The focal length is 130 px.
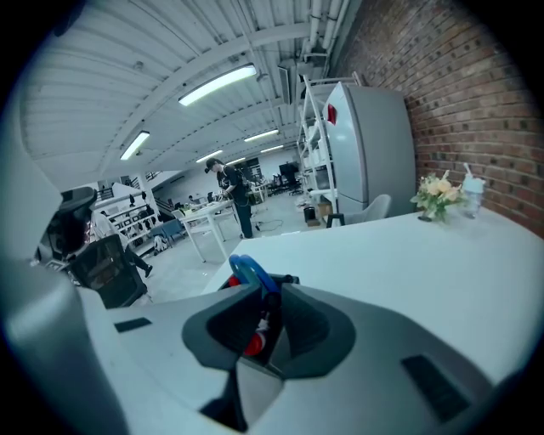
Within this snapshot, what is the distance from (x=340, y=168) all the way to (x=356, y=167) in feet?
0.952

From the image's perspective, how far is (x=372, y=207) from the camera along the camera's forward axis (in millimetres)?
594

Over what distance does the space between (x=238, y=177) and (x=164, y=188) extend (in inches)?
177.09

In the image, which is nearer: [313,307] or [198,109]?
[313,307]

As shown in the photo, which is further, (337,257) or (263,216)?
(263,216)

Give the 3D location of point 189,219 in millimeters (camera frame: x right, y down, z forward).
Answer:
(-1180, 3, 1648)

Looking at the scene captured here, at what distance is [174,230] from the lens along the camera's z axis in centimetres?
308.5

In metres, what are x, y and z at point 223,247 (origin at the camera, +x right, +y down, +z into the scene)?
(-0.698, 0.407, 1.755)

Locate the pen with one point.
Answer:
(263, 321)

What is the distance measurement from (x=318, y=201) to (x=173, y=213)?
13.864 feet

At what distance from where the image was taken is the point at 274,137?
412.5 centimetres

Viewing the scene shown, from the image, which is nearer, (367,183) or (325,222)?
(367,183)

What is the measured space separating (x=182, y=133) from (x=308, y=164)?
3536 mm

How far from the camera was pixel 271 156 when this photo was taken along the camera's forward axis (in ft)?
14.185

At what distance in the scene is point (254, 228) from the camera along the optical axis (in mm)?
2791

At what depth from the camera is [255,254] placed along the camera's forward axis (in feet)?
1.417

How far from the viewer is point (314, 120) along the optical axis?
6.130 feet

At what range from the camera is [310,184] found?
9.417 ft
